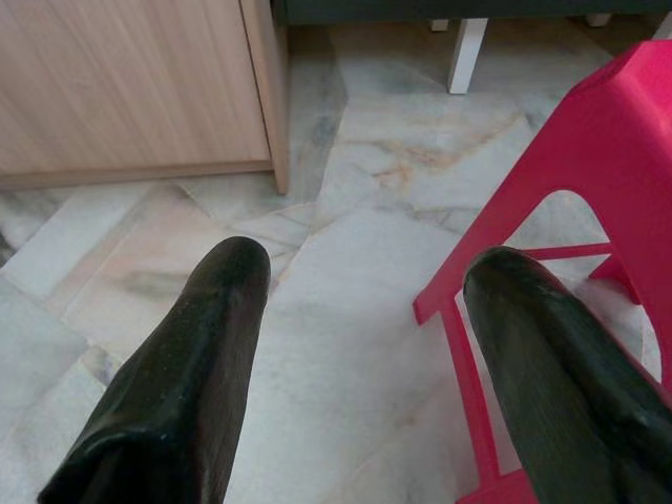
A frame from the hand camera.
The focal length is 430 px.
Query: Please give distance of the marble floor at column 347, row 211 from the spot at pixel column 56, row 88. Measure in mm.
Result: approx. 449 mm
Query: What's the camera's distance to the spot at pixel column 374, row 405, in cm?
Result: approx. 56.2 cm
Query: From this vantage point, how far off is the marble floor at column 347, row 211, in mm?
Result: approx. 740 mm
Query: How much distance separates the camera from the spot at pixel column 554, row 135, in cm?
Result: approx. 29.6 cm
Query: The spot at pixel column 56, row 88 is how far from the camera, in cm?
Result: approx. 54.3 cm
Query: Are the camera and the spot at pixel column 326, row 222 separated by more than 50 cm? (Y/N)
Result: Y
